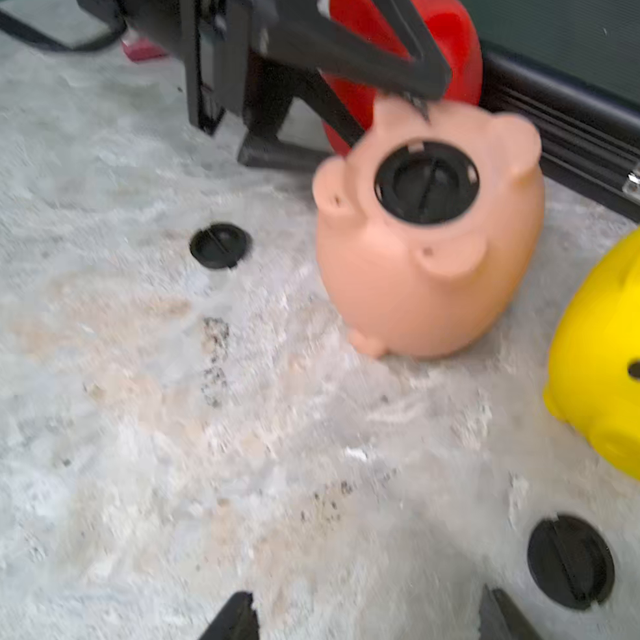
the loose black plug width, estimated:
1.5 inches
